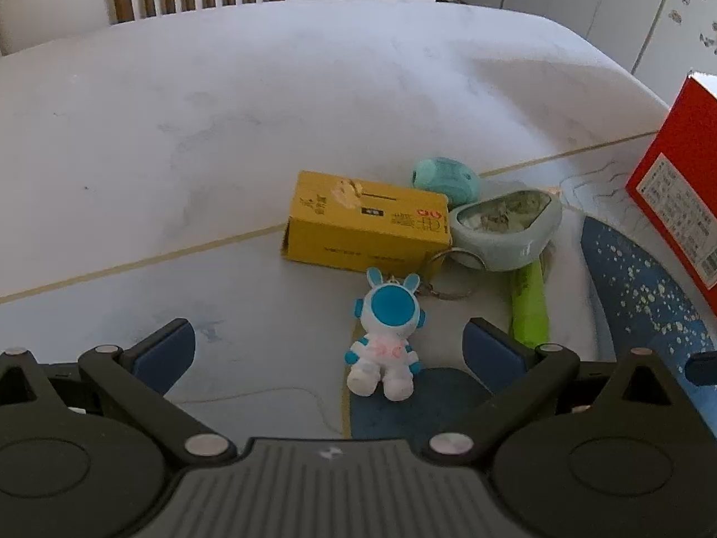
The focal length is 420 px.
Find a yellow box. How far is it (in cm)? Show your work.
Location: (362, 225)
Edges: (289, 214), (450, 241)
Size in pixels = √((450 − 289)² + (241 − 214)²) = 163 px
Real size ≈ 7.2 cm
Distance from the camera = focal length × real size / size in pixels = 420 × 7.2 / 163 = 18.6 cm
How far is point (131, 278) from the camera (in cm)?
18.4
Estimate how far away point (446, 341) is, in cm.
17.9
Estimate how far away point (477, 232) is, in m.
0.188
